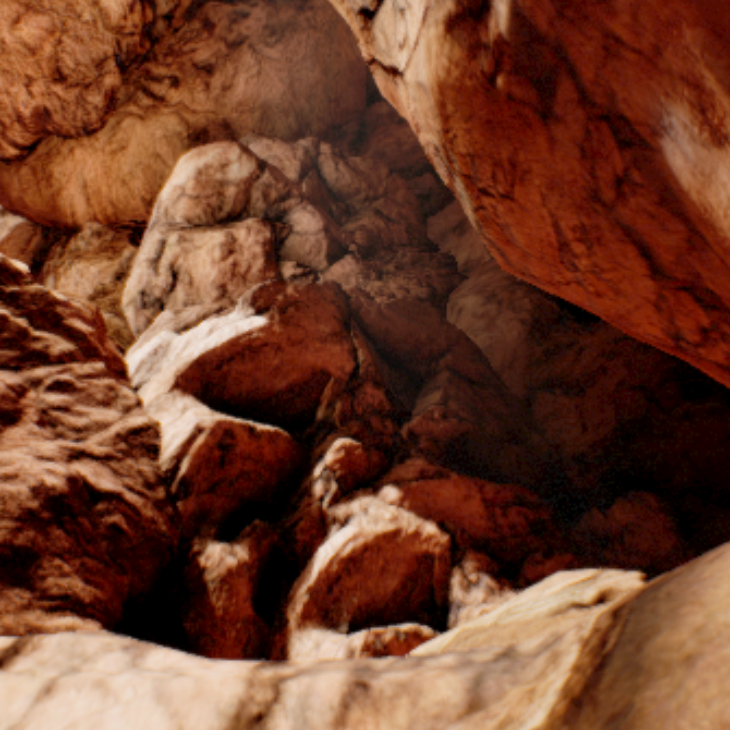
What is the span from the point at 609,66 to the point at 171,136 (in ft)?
107

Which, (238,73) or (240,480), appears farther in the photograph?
(238,73)

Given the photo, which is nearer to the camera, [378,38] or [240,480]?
[378,38]

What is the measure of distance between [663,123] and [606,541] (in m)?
15.7

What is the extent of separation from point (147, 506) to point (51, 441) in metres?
2.94

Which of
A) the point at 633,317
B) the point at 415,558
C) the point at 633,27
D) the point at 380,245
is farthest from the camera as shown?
the point at 380,245

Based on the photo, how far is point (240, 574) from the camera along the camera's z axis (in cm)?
1665

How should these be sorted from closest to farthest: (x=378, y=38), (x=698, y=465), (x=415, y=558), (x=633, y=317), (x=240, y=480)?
(x=633, y=317), (x=378, y=38), (x=415, y=558), (x=240, y=480), (x=698, y=465)

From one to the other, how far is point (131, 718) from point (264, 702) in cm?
69

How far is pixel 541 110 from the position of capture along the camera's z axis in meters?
8.82

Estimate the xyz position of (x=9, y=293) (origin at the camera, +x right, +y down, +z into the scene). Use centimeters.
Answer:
(-1096, -231, 2104)

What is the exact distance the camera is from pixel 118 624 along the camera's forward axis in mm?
15143

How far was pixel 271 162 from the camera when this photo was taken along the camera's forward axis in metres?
33.4

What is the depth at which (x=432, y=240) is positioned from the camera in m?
37.2

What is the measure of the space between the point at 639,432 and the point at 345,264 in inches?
590

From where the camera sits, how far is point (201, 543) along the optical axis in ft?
56.9

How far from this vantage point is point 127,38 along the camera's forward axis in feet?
103

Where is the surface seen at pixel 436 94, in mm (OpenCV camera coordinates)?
(1095, -4172, 10206)

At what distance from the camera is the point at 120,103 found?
35.4 metres

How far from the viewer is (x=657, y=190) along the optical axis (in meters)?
8.00

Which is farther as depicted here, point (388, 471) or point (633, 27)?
point (388, 471)

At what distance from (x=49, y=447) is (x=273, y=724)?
15406mm

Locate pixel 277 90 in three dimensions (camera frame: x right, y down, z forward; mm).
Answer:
(-4931, -15531, 37140)
